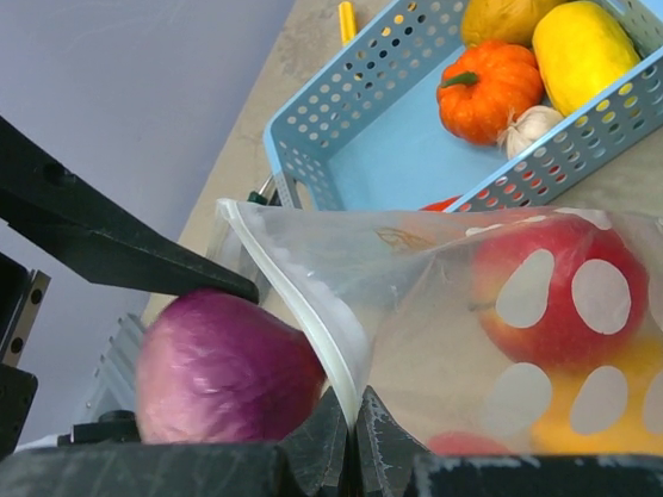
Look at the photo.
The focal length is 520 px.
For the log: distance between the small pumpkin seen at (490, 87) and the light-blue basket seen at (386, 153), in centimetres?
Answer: approximately 13.7 cm
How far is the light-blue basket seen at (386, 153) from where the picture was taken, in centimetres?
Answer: approximately 50.6 cm
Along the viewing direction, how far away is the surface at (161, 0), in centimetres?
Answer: approximately 63.2 cm
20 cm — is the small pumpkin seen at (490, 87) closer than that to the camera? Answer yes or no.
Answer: no
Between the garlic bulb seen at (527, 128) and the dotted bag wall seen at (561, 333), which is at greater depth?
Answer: the garlic bulb
